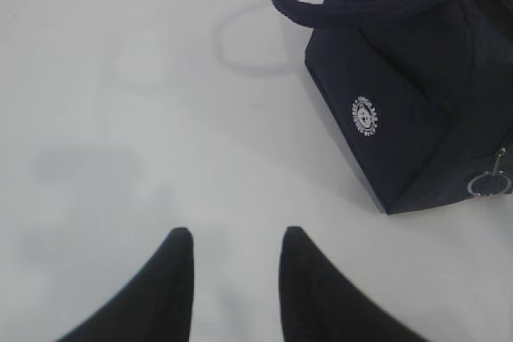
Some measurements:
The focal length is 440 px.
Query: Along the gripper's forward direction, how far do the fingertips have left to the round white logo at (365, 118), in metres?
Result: 0.281 metres
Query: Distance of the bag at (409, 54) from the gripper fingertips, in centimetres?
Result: 26.3 centimetres
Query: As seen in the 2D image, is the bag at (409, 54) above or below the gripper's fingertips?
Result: Above
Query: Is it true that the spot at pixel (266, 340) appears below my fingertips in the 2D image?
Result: Yes
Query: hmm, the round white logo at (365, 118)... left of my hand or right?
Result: Right
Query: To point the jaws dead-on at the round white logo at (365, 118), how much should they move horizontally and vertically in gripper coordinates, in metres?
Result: 0.121 metres to the right, 0.049 metres down
